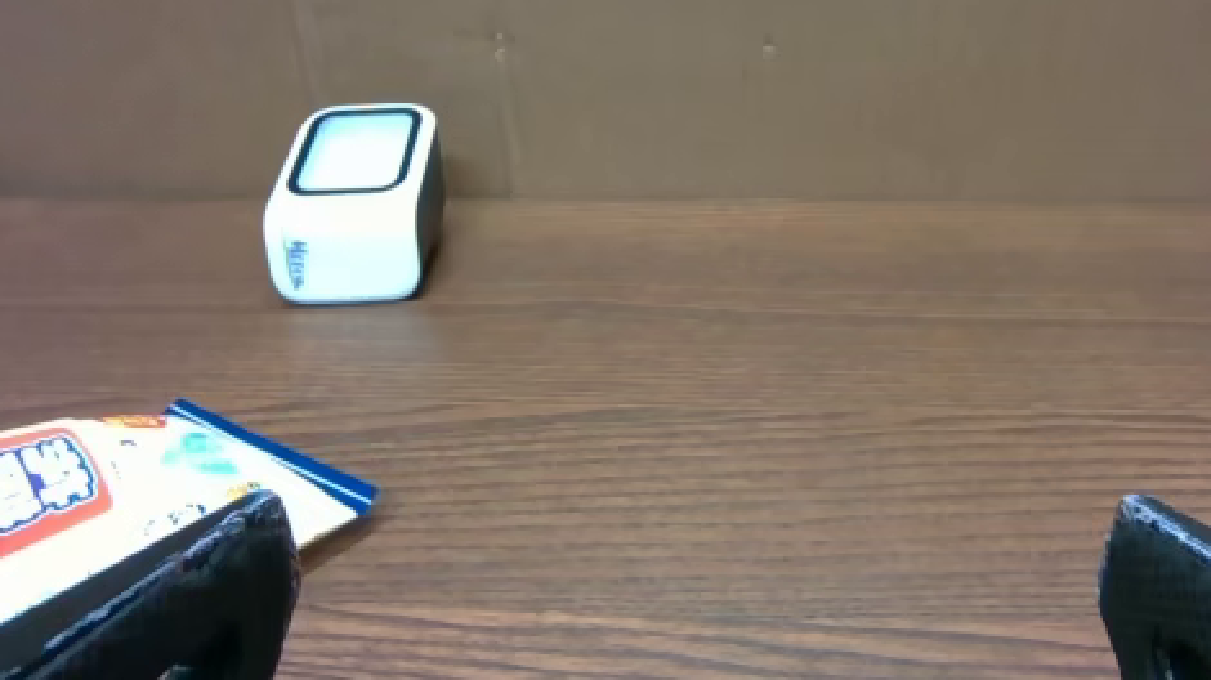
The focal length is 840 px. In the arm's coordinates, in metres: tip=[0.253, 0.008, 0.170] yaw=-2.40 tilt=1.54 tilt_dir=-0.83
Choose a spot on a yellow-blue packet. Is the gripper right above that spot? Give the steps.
Yellow-blue packet: at (55, 495)
Where the gripper would land: below the picture
Error right in the picture ≈ -0.227 m
Error up in the picture ≈ 0.147 m
Picture right, in the arm's axes = (cos(yaw), sin(yaw)) = (cos(-2.40), sin(-2.40)) = (-0.737, -0.675)
Picture up, in the arm's axes = (-sin(yaw), cos(yaw)) = (0.675, -0.737)
Move = error right × picture right + error up × picture up = -0.227 × (-0.737, -0.675) + 0.147 × (0.675, -0.737) = (0.267, 0.045) m
New position = tip + move = (0.253, 0.008) + (0.267, 0.045) = (0.520, 0.053) m
Distance to move = √(0.267² + 0.045²) = 0.271 m
Lined up (within 0.02 m)? 0.271 ≥ 0.02, so no
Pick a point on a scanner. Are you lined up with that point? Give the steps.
Scanner: at (354, 204)
Where the gripper would land: below the picture
Error right in the picture ≈ -0.205 m
Error up in the picture ≈ 0.375 m
Picture right, in the arm's axes = (cos(yaw), sin(yaw)) = (cos(-2.40), sin(-2.40)) = (-0.737, -0.675)
Picture up, in the arm's axes = (-sin(yaw), cos(yaw)) = (0.675, -0.737)
Move = error right × picture right + error up × picture up = -0.205 × (-0.737, -0.675) + 0.375 × (0.675, -0.737) = (0.404, -0.138) m
New position = tip + move = (0.253, 0.008) + (0.404, -0.138) = (0.657, -0.130) m
Distance to move = √(0.404² + (-0.138)²) = 0.427 m
Lined up (within 0.02 m)? 0.427 ≥ 0.02, so no
